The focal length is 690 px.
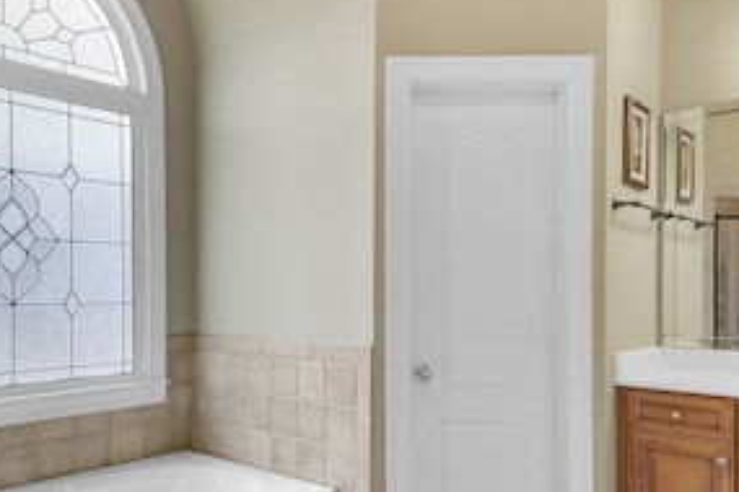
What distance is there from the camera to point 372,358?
7.85 feet

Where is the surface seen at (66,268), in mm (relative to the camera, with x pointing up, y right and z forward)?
(-100, -1208, 2715)

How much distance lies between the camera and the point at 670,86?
9.68ft

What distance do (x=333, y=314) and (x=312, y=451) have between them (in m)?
0.53

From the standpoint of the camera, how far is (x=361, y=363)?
241 centimetres

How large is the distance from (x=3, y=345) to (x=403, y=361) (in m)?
1.48

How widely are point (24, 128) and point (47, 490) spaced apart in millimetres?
1345

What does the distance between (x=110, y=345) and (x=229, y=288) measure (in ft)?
1.79

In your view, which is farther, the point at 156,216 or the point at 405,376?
the point at 156,216

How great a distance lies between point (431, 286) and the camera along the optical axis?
2.52 metres

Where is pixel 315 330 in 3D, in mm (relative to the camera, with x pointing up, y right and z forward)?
(-332, -212, 2589)

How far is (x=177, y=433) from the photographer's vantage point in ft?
9.74

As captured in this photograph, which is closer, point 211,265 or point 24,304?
point 24,304

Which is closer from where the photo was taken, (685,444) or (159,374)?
(685,444)

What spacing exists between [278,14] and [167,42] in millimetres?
582

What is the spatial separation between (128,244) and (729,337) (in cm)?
247

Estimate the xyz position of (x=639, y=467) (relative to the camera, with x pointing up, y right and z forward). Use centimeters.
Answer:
(-82, 98, 245)

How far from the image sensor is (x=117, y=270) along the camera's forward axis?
2879 millimetres

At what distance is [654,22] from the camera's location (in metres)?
2.94

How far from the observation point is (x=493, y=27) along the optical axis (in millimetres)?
2526

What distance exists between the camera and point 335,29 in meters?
2.60
